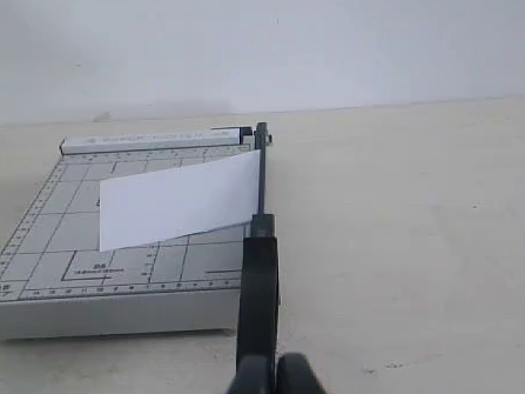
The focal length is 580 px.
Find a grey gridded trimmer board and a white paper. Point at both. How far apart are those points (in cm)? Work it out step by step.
Grey gridded trimmer board: at (49, 284), depth ≈ 37.4 cm
White paper: at (149, 207), depth ≈ 44.4 cm
Difference across the image ≈ 7.2 cm
Depth difference = 44.4 − 37.4 = 7.0 cm
Total distance = √(difference across the image² + depth difference²) = √(7.2² + 7.0²) = 10.0 cm
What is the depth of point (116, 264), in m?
0.387
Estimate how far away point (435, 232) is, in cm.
45.4
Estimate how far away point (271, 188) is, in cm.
52.7
